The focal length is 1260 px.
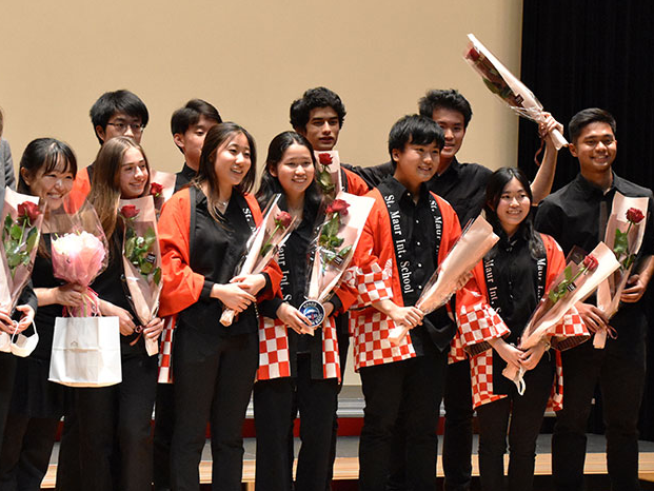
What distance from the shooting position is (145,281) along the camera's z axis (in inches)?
152

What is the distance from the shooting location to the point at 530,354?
4299mm

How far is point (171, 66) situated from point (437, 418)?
3.22m

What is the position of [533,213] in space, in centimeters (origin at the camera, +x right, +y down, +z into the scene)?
(76, -12, 464)

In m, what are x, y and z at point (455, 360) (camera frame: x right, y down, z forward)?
(0.47, 0.42, 4.57)

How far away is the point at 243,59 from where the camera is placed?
7105 mm

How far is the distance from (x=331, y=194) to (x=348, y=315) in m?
0.49

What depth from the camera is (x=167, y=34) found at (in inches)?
271

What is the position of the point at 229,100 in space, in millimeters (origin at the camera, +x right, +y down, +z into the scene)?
(-550, -813, 7067)

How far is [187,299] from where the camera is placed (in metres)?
3.88

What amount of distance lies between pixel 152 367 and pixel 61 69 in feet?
10.3

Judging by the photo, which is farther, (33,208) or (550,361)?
(550,361)

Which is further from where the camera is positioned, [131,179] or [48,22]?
[48,22]

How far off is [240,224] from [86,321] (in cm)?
68

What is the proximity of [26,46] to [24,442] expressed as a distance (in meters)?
3.28

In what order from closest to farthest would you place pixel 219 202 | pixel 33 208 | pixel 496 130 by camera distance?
pixel 33 208, pixel 219 202, pixel 496 130

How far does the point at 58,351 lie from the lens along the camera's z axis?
366cm

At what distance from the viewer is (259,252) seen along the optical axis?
4.00 m

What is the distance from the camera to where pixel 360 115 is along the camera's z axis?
742 cm

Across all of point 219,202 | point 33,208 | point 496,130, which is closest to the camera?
point 33,208

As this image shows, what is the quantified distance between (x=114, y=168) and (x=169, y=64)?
3.10 m

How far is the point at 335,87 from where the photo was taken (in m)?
7.36

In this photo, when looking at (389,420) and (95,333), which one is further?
(389,420)
